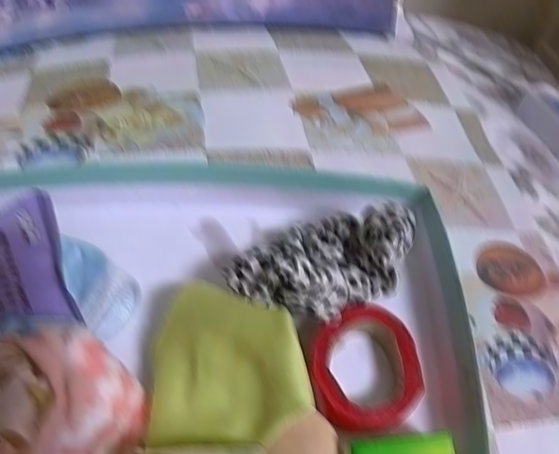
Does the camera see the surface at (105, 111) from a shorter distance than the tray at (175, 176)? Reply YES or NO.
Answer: NO
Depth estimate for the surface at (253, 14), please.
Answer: The camera is 41.0 centimetres from the surface at (253, 14).
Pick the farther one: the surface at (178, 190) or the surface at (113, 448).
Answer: My answer is the surface at (178, 190).
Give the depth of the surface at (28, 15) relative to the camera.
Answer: 36.4 centimetres.
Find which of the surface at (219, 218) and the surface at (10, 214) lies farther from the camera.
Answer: The surface at (219, 218) is the more distant one.
